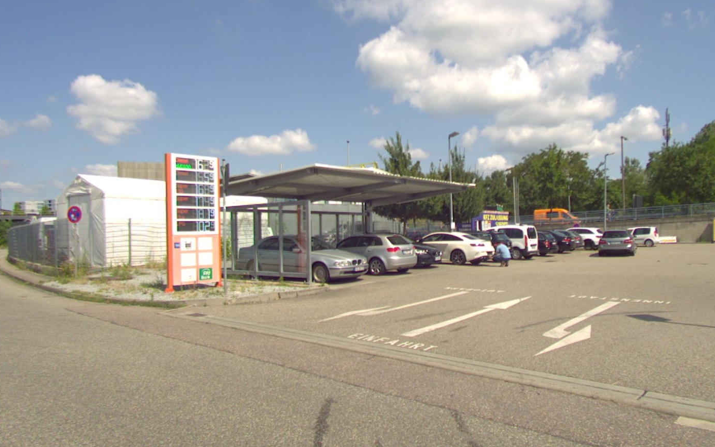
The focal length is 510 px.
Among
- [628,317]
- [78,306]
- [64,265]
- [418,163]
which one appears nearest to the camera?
[628,317]

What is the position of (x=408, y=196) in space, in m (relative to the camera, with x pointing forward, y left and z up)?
(22.15, -2.24, 1.13)

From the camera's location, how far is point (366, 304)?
1156 cm

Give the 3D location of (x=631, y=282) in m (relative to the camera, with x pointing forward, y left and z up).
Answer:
(12.97, -7.16, -1.49)

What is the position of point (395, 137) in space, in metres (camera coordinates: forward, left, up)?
(29.89, -2.26, 4.88)

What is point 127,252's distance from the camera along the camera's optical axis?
70.6 feet

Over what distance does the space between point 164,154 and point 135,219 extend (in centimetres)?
917

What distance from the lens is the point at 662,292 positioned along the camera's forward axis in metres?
11.2

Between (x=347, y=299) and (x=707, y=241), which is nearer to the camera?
(x=347, y=299)

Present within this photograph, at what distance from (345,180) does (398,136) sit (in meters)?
13.6

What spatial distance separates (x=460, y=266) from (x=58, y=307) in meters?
14.5

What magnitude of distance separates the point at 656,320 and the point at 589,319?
100 centimetres

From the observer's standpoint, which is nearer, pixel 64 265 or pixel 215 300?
pixel 215 300

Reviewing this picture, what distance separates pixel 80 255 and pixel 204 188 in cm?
1149

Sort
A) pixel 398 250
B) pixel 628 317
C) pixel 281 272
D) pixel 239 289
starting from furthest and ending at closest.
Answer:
1. pixel 398 250
2. pixel 281 272
3. pixel 239 289
4. pixel 628 317

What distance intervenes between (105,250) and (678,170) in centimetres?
4585

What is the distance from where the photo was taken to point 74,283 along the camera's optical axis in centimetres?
1759

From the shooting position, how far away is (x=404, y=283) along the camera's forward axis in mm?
15280

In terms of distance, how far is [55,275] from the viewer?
69.4 feet

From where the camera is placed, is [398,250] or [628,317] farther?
[398,250]

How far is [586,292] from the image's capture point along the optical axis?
460 inches

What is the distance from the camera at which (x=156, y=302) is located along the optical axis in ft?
40.9

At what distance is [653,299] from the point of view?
1024 centimetres
